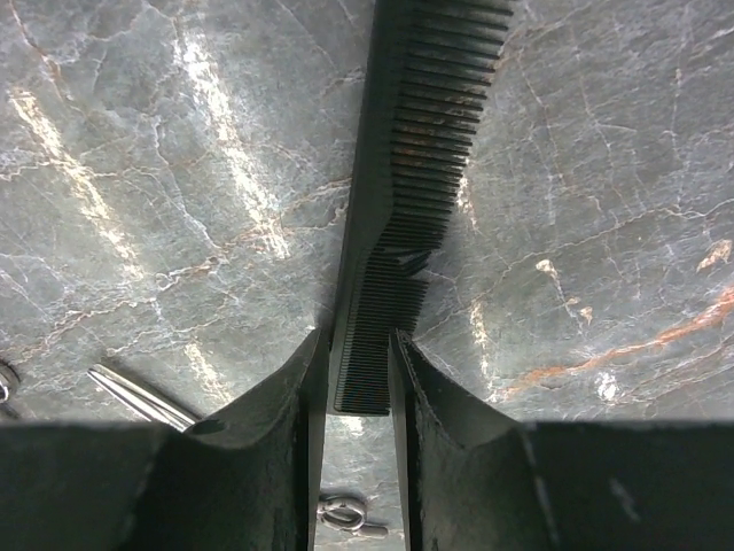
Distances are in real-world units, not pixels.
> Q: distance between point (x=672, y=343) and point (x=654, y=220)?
5.3 centimeters
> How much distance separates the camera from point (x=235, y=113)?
10.8 centimeters
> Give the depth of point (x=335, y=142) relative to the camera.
11.2 centimeters
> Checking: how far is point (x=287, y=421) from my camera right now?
7.7 centimeters
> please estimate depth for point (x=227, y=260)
13.5 centimeters
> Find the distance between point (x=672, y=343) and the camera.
15.1 centimeters
